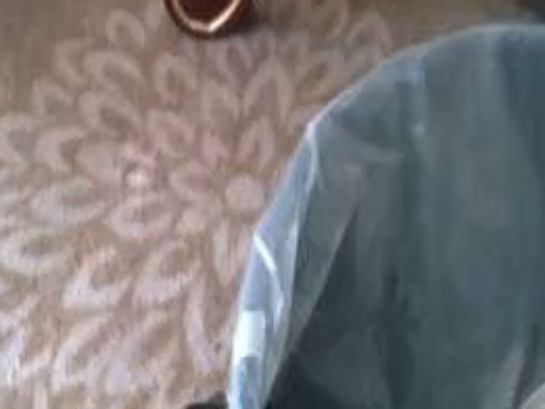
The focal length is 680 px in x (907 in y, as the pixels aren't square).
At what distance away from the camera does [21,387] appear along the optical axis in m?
0.437

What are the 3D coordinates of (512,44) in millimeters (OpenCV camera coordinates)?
(78, -40, 232)

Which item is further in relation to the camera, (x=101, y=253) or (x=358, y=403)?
(x=101, y=253)

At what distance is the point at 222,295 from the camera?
0.493 m

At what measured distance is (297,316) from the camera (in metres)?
0.203

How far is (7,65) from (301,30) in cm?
27.8

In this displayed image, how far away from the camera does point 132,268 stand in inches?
19.48

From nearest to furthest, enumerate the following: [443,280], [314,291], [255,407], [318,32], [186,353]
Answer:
[255,407], [314,291], [443,280], [186,353], [318,32]

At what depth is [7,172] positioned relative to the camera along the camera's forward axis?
533 millimetres

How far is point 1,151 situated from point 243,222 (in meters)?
0.207

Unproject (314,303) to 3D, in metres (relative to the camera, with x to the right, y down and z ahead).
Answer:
(0.012, 0.023, 0.209)

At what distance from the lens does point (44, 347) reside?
453mm

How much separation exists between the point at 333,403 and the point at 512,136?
0.091 metres

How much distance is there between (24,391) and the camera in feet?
1.432

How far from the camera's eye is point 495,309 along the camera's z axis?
0.250 m

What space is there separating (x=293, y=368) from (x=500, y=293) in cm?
8.5

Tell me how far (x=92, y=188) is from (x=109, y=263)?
0.202 ft

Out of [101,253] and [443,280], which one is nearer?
[443,280]

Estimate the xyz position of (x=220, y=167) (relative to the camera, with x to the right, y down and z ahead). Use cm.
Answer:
(-4.4, -2.3, 55.5)

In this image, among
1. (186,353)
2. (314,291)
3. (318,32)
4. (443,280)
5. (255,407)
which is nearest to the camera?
(255,407)

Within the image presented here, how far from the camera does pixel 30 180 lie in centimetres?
53.0

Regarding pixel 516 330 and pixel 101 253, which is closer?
pixel 516 330

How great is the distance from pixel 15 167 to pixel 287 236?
1.337 feet
